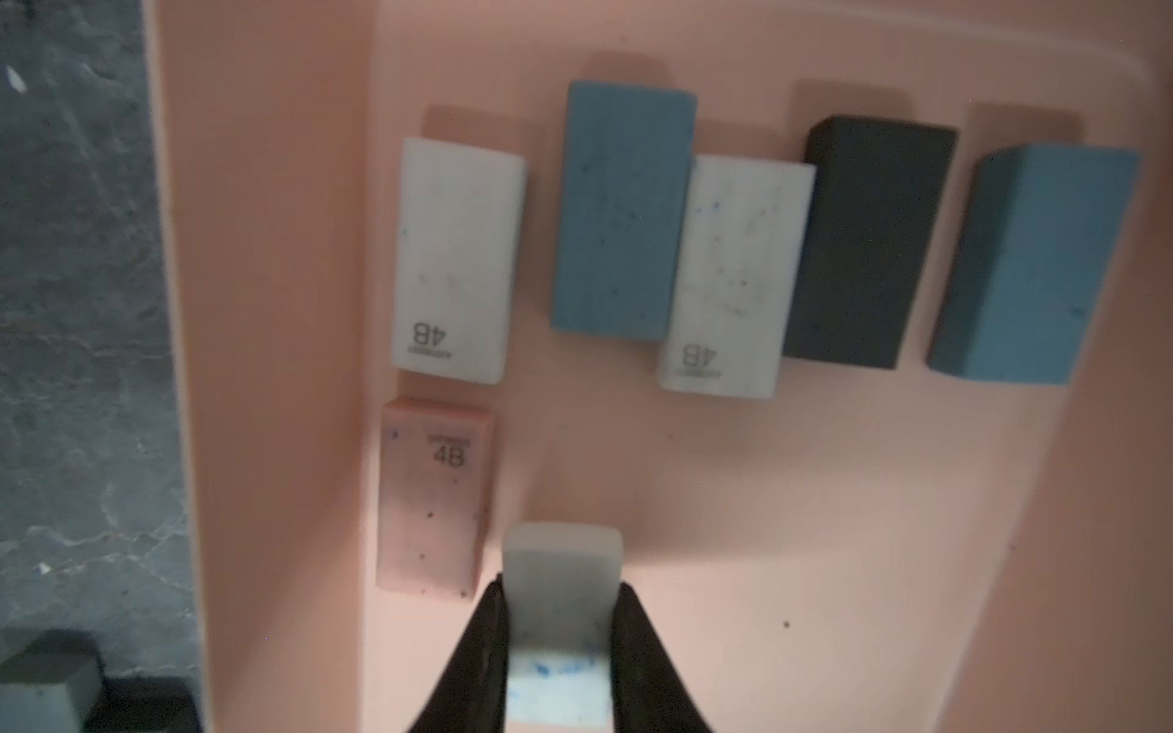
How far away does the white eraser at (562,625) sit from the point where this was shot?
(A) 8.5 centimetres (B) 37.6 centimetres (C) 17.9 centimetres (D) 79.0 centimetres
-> A
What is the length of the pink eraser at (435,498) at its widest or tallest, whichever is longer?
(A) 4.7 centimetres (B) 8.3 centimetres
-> A
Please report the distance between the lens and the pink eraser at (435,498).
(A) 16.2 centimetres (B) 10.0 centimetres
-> B
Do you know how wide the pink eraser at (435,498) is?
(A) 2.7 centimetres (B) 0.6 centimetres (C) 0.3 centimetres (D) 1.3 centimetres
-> A
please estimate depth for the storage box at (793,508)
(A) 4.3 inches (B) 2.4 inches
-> A
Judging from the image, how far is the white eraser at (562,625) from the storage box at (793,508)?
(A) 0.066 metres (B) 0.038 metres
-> A
